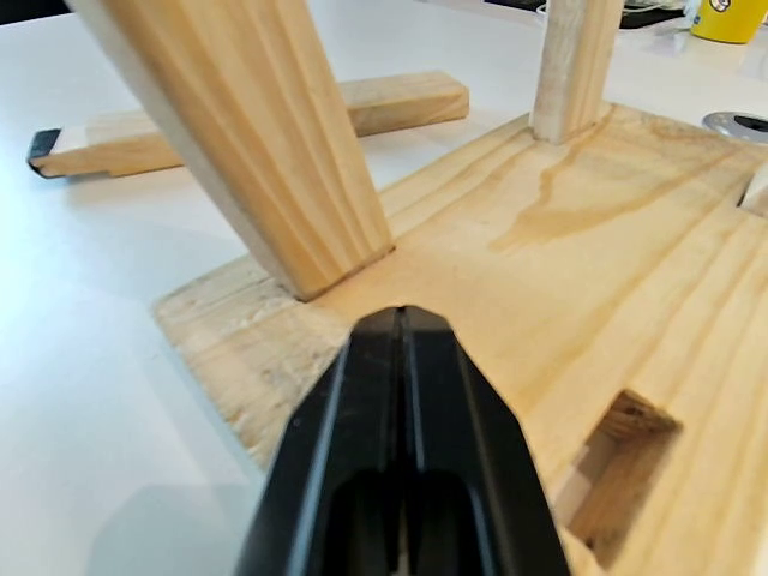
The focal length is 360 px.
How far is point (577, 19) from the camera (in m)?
0.160
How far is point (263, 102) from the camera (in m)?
0.090
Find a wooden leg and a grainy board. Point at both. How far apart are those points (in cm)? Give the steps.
Wooden leg: at (231, 75), depth ≈ 8.3 cm
Grainy board: at (593, 264), depth ≈ 12.6 cm
Gap in the image plane ≈ 11.3 cm
Depth gap = 12.6 - 8.3 = 4.3 cm
Total distance = √(gap in the image plane² + depth gap²) = √(11.3² + 4.3²) = 12.1 cm
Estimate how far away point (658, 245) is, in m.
0.134
